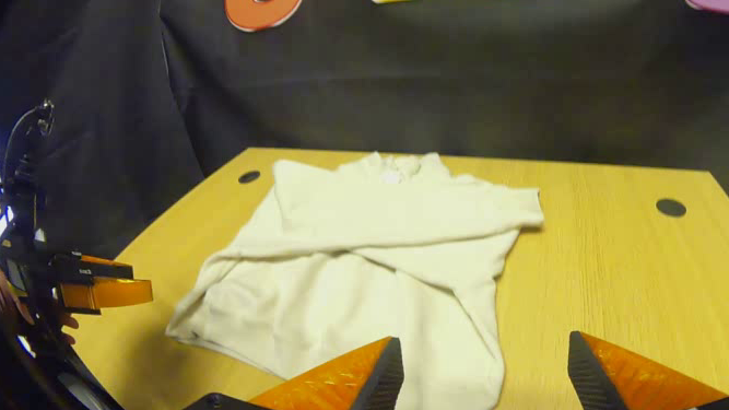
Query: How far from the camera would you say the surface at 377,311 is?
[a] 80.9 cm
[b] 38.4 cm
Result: [b]
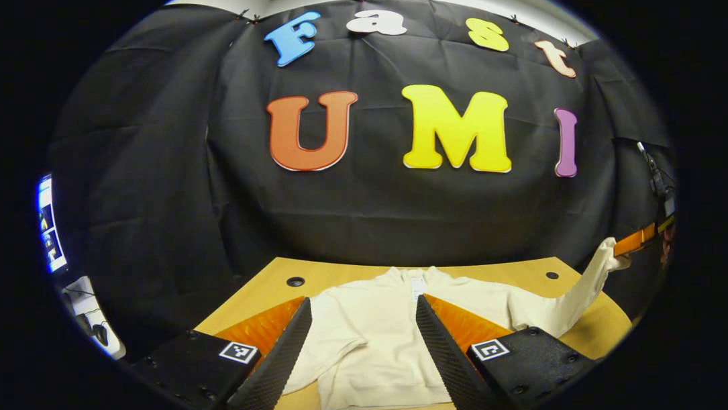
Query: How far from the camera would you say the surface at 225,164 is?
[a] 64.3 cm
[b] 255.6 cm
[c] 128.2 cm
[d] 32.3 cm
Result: [a]
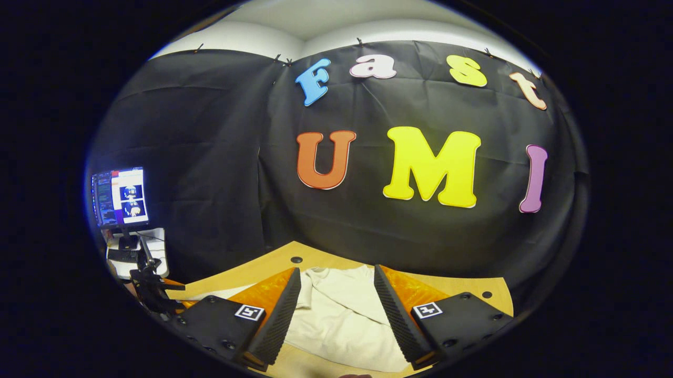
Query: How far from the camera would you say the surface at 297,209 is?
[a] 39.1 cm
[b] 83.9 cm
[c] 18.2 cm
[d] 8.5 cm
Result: [b]
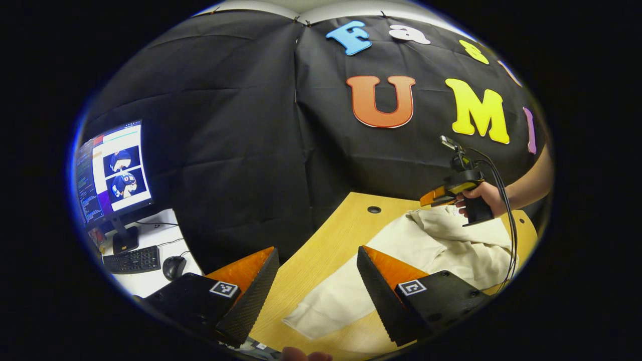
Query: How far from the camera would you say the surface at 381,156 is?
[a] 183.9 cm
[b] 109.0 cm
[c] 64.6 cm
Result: [c]
